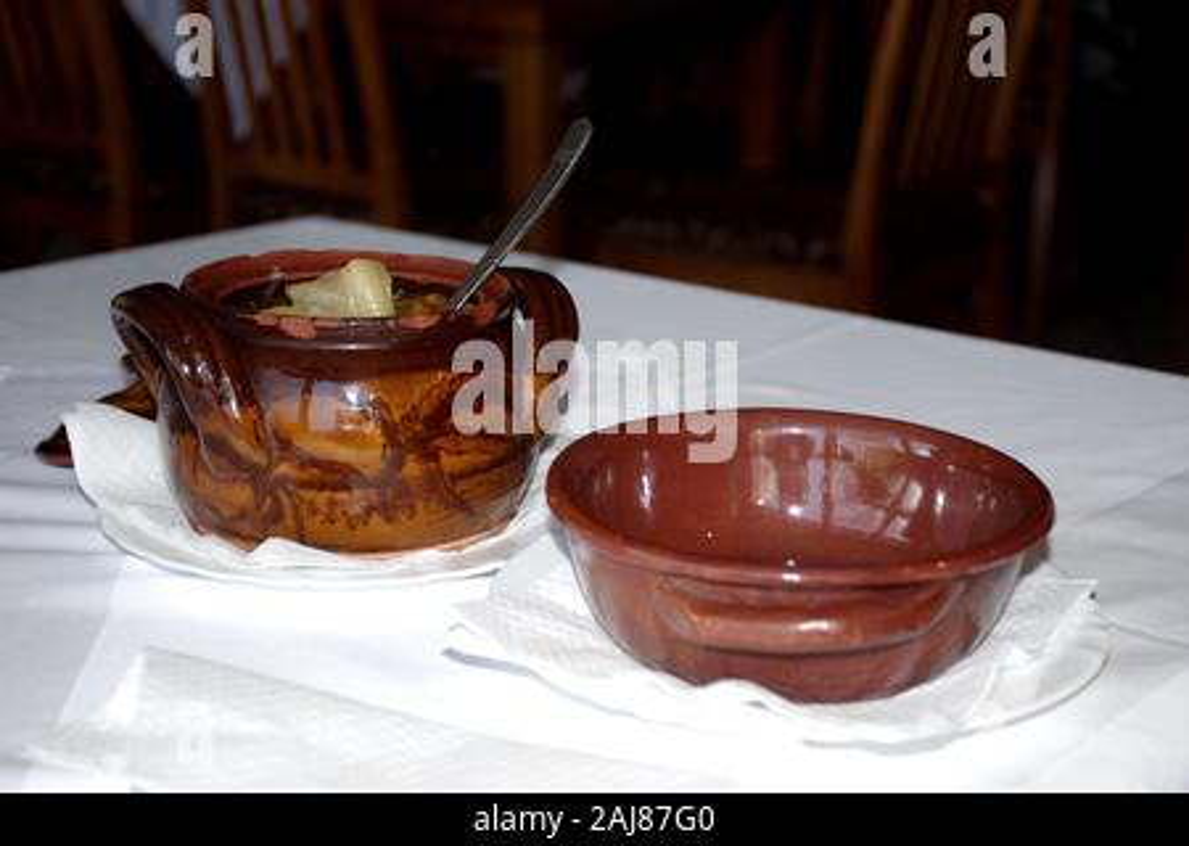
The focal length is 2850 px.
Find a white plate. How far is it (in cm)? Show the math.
Position in the image: (920, 715)
Endpoints: (445, 646), (1089, 678)
Size in pixels = √((1089 − 445)² + (678 − 646)²) = 645 px
True size ≈ 20.2 cm
Distance = focal length × true size / size in pixels = 2850 × 20.2 / 645 = 89.3 cm
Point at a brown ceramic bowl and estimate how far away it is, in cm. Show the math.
Position in the image: (796, 548)
Endpoints: (569, 543), (1023, 553)
Size in pixels = √((1023 − 569)² + (553 − 543)²) = 454 px
True size ≈ 14.4 cm
Distance = focal length × true size / size in pixels = 2850 × 14.4 / 454 = 90.4 cm
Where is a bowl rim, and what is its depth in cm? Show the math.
Position in the image: (804, 572)
Endpoints: (550, 508), (1052, 524)
Size in pixels = √((1052 − 550)² + (524 − 508)²) = 502 px
True size ≈ 15.0 cm
Distance = focal length × true size / size in pixels = 2850 × 15.0 / 502 = 85.2 cm
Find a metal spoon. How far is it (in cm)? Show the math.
Position in the image: (527, 210)
Endpoints: (453, 310), (590, 122)
Size in pixels = √((590 − 453)² + (310 − 122)²) = 233 px
True size ≈ 8.5 cm
Distance = focal length × true size / size in pixels = 2850 × 8.5 / 233 = 104.0 cm
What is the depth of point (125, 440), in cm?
106.5
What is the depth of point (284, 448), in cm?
95.9
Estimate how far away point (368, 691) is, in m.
0.902
